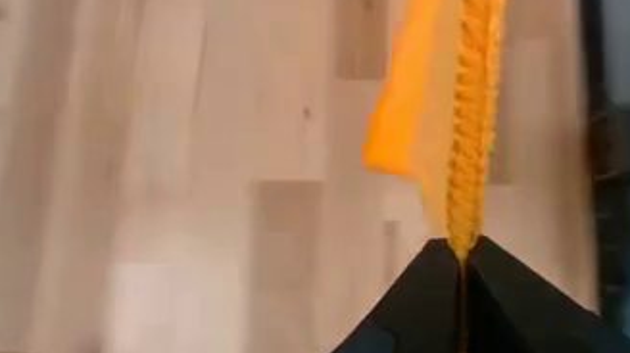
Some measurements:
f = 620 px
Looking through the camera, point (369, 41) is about 45 cm away.
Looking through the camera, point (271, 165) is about 44 cm away.
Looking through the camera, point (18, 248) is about 44 cm away.
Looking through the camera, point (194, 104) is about 45 cm away.
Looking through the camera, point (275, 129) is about 44 cm away.
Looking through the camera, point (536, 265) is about 41 cm away.
